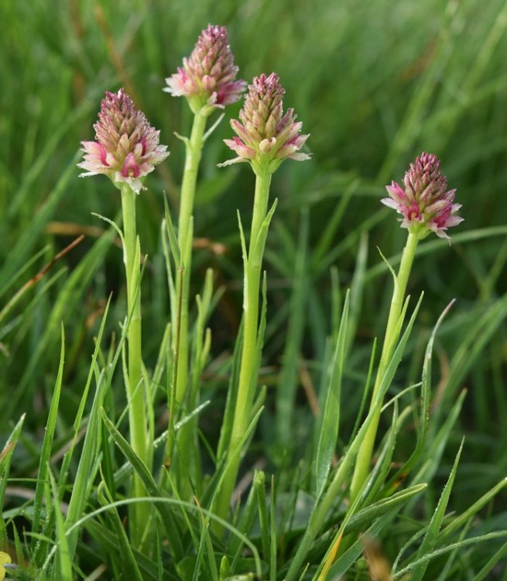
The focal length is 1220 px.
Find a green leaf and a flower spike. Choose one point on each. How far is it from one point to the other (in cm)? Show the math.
Green leaf: at (48, 446), depth ≈ 31.7 cm
Flower spike: at (122, 143), depth ≈ 30.3 cm
Offset in the image plane ≈ 8.0 cm
Depth offset = 31.7 - 30.3 = 1.4 cm
Total distance = √(offset in the image plane² + depth offset²) = √(8.0² + 1.4²) = 8.1 cm
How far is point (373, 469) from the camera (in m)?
0.349
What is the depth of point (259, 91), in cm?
30.3
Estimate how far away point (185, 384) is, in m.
0.363
